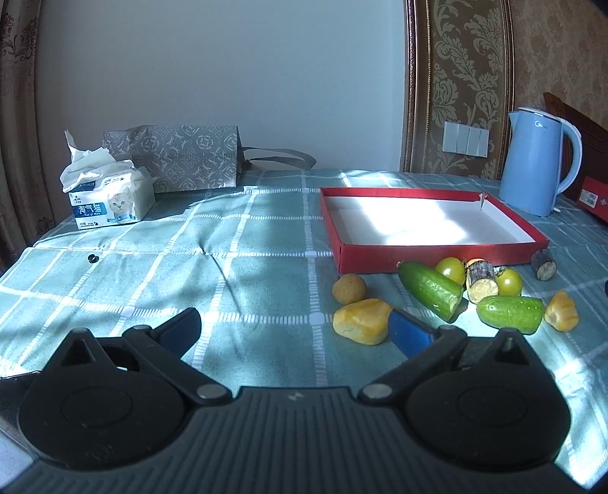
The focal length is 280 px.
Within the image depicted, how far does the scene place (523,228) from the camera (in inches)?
13.08

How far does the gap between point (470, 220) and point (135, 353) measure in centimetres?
47.9

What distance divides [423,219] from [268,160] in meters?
0.367

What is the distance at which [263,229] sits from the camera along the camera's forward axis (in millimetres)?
380

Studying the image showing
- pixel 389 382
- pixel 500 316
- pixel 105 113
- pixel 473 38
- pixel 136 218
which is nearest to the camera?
pixel 389 382

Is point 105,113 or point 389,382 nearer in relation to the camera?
point 389,382

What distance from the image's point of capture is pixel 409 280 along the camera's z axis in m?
0.250

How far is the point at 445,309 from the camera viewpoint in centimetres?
21.3

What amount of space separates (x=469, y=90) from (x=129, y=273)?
35.86 inches

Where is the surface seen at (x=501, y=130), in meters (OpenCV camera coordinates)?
(0.653, -0.350, 0.674)

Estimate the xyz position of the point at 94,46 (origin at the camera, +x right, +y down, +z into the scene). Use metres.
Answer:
(-0.657, -0.634, 0.577)

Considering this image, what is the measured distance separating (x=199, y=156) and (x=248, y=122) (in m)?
0.300

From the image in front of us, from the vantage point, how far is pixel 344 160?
79.2 centimetres

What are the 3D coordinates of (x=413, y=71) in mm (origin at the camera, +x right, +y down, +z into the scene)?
(307, -443, 597)

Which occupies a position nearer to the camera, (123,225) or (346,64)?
(123,225)

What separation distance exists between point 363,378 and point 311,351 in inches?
1.76

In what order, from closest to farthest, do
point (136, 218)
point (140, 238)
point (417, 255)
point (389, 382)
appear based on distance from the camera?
point (389, 382) → point (417, 255) → point (140, 238) → point (136, 218)

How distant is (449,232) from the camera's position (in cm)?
36.8

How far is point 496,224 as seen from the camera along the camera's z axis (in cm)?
39.4

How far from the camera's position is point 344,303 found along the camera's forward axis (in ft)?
0.780

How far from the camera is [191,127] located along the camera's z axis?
46.6 centimetres

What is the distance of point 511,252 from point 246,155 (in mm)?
538

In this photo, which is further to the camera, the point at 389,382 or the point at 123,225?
the point at 123,225
